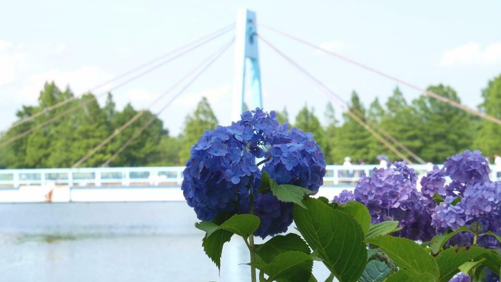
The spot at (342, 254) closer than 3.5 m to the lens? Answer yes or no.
yes
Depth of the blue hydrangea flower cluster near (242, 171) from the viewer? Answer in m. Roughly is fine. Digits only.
1.5
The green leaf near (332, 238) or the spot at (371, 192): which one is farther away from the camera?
spot at (371, 192)
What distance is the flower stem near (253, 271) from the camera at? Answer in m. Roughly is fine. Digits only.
1.5
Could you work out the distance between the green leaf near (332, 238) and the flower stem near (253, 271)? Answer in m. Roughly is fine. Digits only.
0.1
